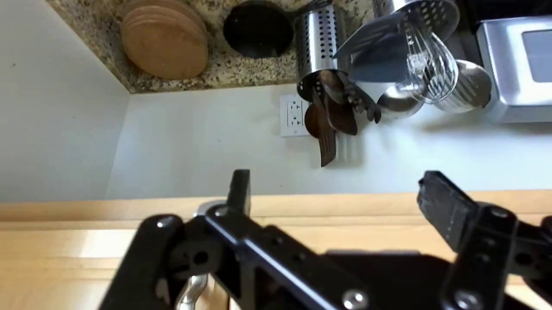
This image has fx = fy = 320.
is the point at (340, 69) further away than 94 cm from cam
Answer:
Nope
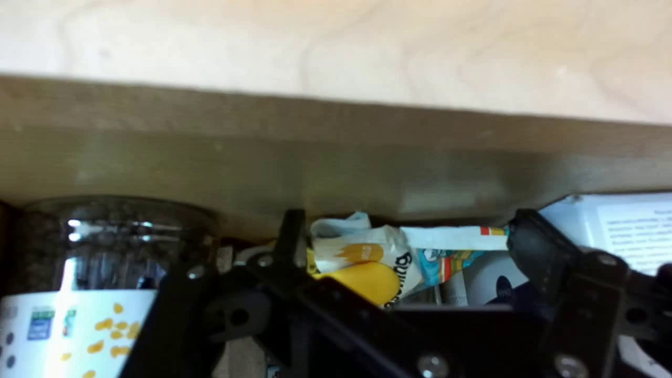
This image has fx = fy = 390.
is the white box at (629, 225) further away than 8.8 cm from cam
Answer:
Yep
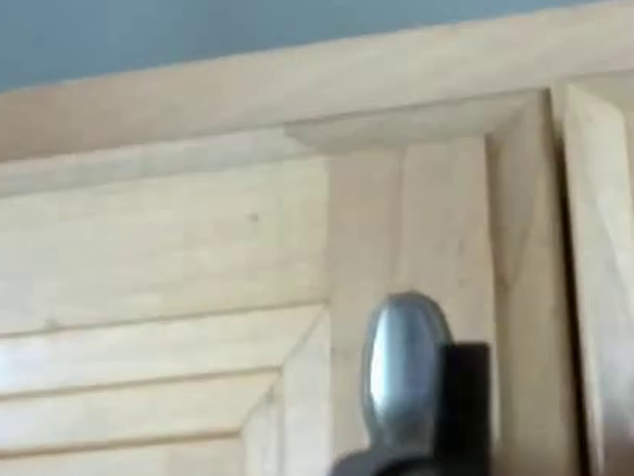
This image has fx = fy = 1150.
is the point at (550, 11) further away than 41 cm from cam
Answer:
Nope
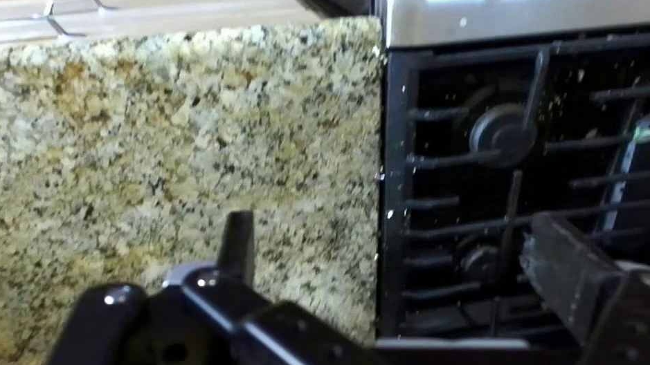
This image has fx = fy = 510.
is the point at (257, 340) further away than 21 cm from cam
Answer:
Nope
